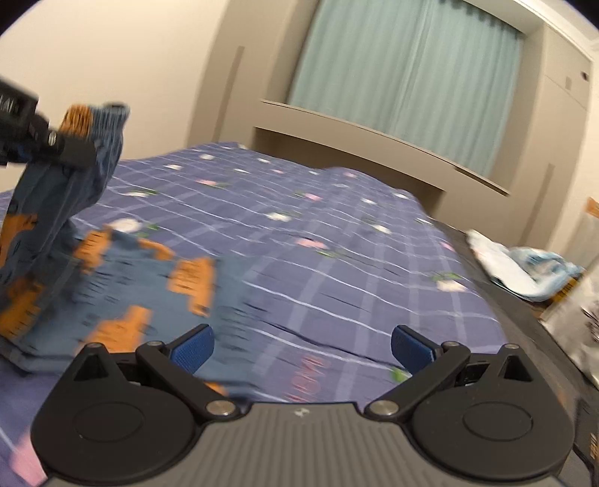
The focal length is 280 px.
Relative to the camera, is the spot at (520, 231) nearer than the quilt at (337, 262)? Answer yes or no.
No.
How far do you reckon the spot at (110, 229) is from the quilt at (337, 262)?
Roughly 306 millimeters.
does the spot at (170, 381) sit further than 30 millimeters away from the lens
Answer yes or no.
Yes.
How much further from the camera does the spot at (122, 99) appear to be than the spot at (110, 229)?
Roughly 834 millimeters.
The spot at (135, 115) from the spot at (99, 362), distance?
Roughly 1762 millimeters.
What distance is the spot at (99, 362) from the camera at?
Roughly 66 millimeters.
